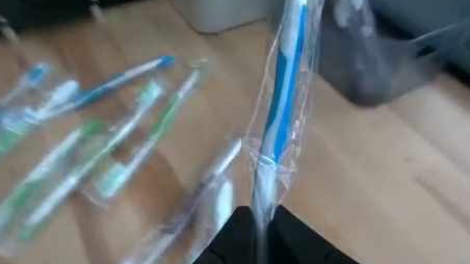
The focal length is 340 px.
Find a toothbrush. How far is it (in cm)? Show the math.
Position in the image: (149, 96)
Opposite edges: (20, 239), (160, 85)
Size in the image = √((160 − 20)² + (239 − 85)²) = 208 px
Real size ≈ 18.2 cm
Depth = focal length × real size / size in the image = 340 × 18.2 / 208 = 29.8 cm
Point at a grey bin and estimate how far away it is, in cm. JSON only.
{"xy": [220, 0], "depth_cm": 38.4}
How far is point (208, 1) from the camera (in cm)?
38.4
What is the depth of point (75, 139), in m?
0.303
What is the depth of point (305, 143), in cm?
31.1
